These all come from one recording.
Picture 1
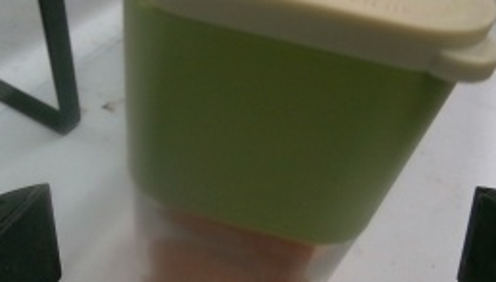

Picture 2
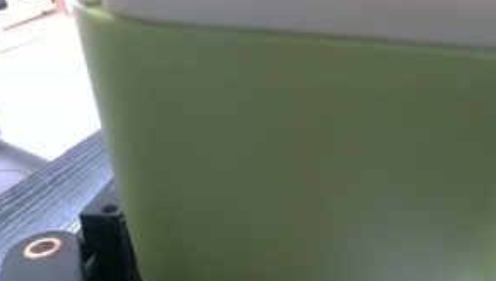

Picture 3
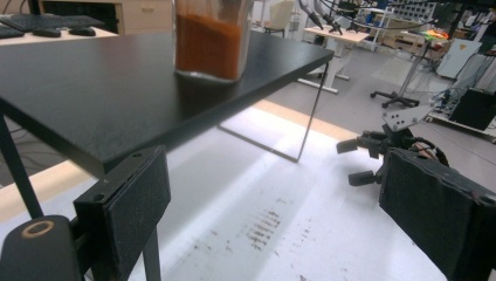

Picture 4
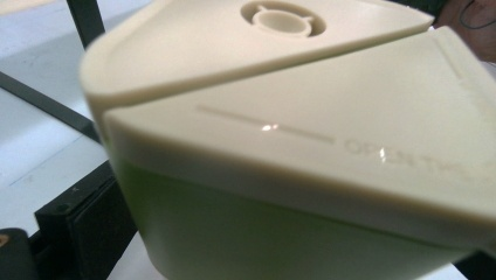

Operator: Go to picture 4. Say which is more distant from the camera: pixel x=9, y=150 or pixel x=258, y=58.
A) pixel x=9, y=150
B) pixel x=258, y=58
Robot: A
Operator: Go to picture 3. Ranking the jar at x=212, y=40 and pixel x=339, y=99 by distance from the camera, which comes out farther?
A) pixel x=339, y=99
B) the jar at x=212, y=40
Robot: A
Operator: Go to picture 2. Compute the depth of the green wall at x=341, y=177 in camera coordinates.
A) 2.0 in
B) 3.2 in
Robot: A
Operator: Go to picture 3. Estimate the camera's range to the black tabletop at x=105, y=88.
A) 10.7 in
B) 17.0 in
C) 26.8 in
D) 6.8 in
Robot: D
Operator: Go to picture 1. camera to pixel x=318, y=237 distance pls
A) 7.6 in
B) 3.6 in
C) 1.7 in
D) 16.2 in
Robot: B
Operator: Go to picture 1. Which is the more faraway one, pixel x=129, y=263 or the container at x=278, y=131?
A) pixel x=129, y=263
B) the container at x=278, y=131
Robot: A
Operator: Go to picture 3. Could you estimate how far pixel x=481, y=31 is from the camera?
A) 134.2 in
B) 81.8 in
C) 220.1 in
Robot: A
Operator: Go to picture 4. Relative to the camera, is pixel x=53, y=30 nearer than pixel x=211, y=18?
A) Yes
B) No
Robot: B
